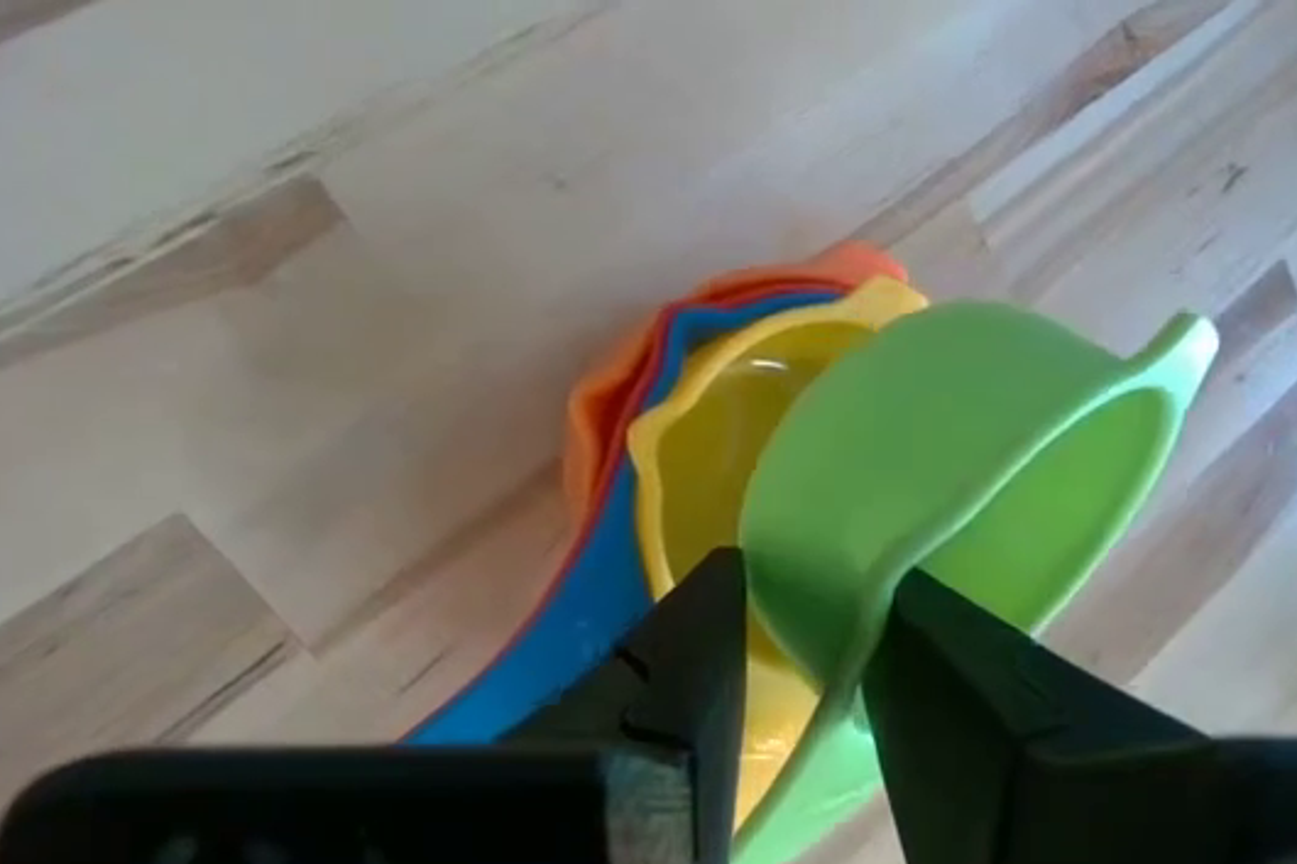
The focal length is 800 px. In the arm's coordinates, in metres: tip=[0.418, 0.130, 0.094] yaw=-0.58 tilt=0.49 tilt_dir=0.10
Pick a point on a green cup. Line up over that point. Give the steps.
Green cup: at (965, 456)
Where the gripper would land: (809, 577)
Offset right in the image: about 0.011 m
Offset up in the image: about 0.018 m
Image right, in the arm's axes = (cos(yaw), sin(yaw)) = (cos(-0.58), sin(-0.58)) = (0.836, -0.548)
Image up, in the arm's axes = (-sin(yaw), cos(yaw)) = (0.548, 0.836)
Move = offset right * image right + offset up * image up = 0.011 * (0.836, -0.548) + 0.018 * (0.548, 0.836) = (0.019, 0.009) m
New position = tip + move = (0.418, 0.130) + (0.019, 0.009) = (0.437, 0.139) m
Distance to move = sqrt(0.019^2 + 0.009^2) = 0.021 m
Already lined up (within 0.02 m)? 0.021 >= 0.02, so no
